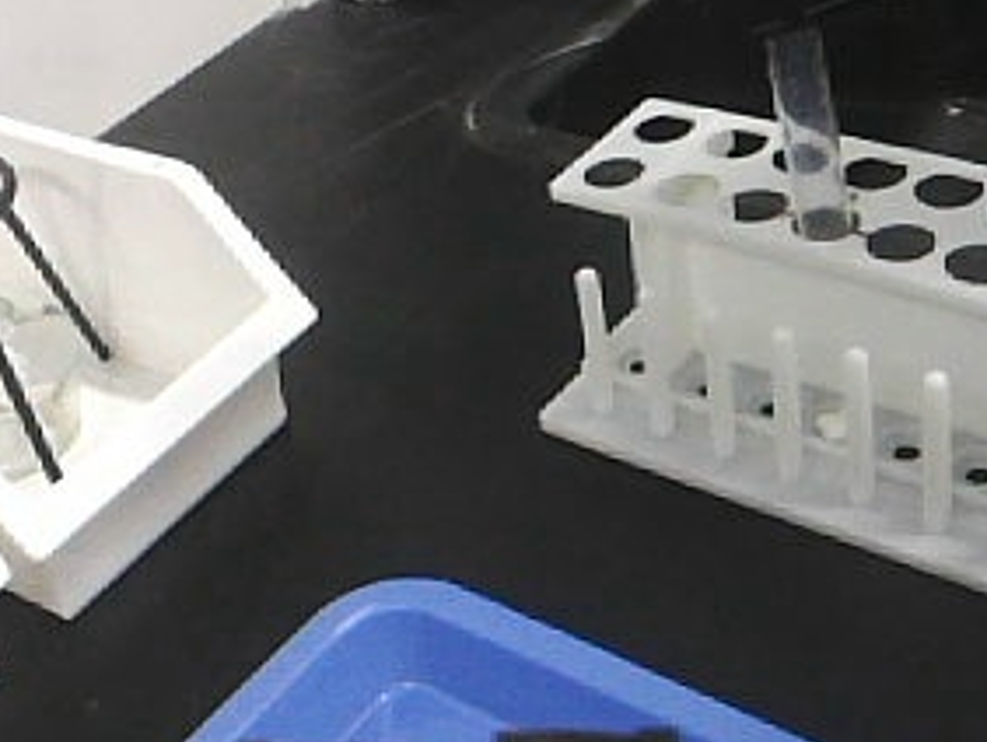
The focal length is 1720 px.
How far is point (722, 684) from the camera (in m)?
0.571
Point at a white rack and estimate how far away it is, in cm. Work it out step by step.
Pixel: (883, 390)
Endpoints: (824, 528), (914, 150)
Size in pixels = √((914 - 824)² + (528 - 150)²) = 389 px
Actual size ≈ 13.7 cm
Distance from the camera = focal length × actual size / size in pixels = 1720 × 13.7 / 389 = 60.6 cm
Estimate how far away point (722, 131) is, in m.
0.648
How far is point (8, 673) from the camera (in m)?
0.631
